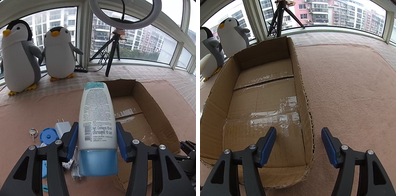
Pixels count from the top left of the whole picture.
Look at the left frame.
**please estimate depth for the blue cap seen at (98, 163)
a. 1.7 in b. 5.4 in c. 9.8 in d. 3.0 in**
d

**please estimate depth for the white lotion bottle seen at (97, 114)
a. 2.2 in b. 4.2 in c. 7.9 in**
b

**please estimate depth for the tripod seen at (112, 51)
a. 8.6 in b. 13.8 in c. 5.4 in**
b

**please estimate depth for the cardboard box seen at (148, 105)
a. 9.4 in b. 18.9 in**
a

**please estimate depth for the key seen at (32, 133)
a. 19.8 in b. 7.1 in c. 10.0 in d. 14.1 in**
b

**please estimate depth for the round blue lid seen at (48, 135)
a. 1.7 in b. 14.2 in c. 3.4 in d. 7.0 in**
d

